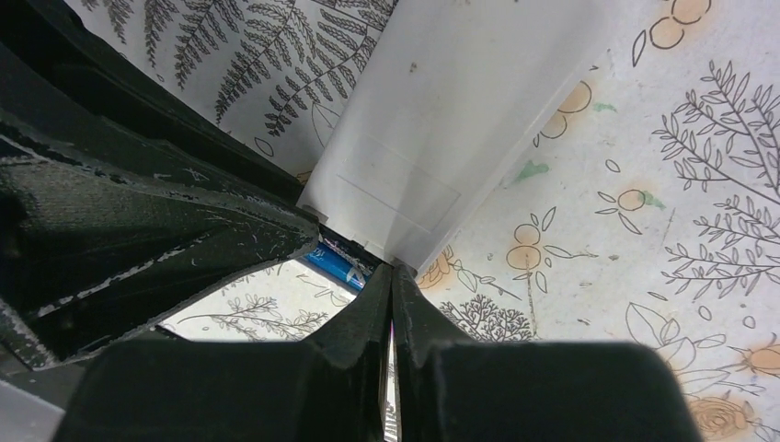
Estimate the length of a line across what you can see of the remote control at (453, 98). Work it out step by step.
Real size ≈ 5.3 cm
Endpoints: (379, 40), (523, 152)
Size in the image = √((523 − 379)² + (152 − 40)²) = 182 px
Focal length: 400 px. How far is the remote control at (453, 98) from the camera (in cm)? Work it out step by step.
Distance = focal length × real size / size in the image = 400 × 5.3 / 182 = 11.6 cm
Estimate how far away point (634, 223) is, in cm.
13.9
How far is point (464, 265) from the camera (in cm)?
16.1
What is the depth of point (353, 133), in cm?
12.4
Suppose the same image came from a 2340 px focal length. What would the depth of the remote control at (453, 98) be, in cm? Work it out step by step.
Distance = focal length × real size / size in the image = 2340 × 5.3 / 182 = 68.1 cm
